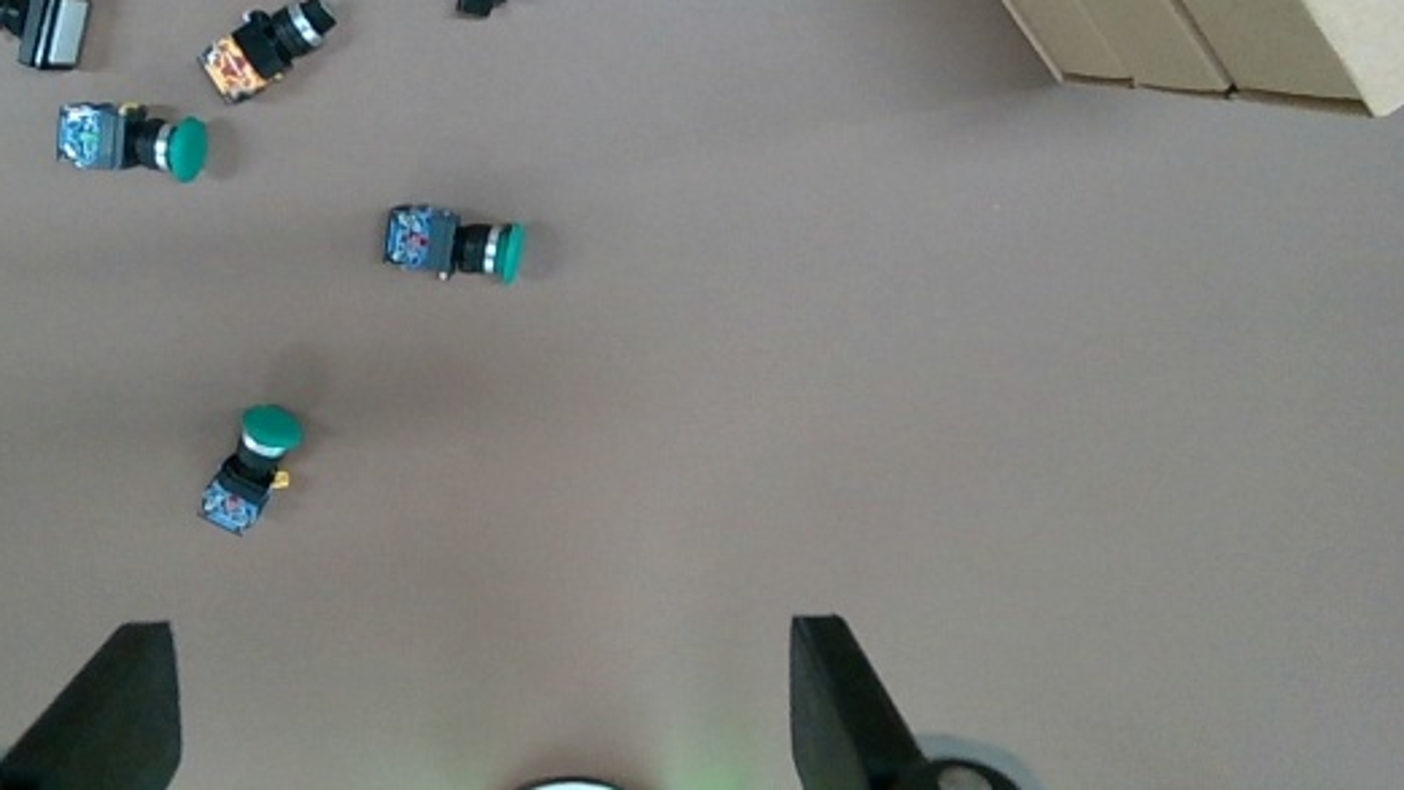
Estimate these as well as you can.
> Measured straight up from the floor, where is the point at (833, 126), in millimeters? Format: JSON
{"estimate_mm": 0}
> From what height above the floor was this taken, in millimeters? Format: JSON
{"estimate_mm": 626}
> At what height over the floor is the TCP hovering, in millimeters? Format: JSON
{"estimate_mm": 480}
